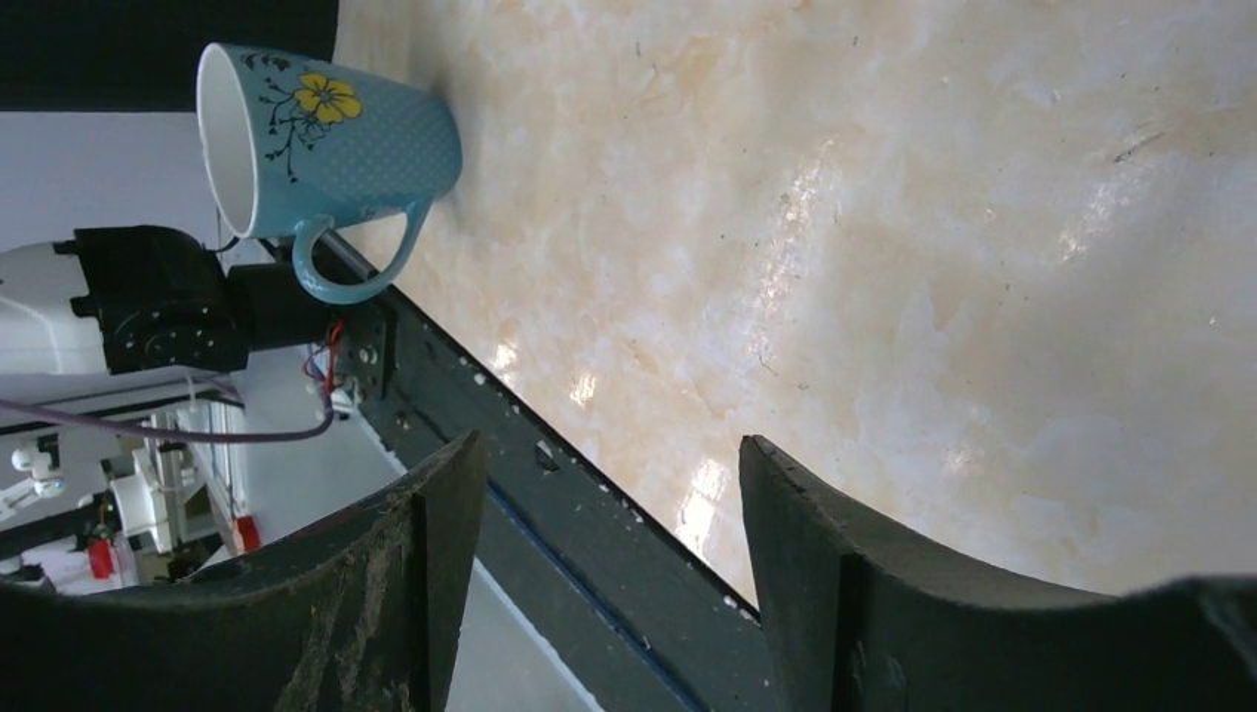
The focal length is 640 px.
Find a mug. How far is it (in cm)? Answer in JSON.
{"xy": [329, 141], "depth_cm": 27.8}
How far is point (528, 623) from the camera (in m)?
0.37
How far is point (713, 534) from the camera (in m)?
0.26
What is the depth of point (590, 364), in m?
0.29
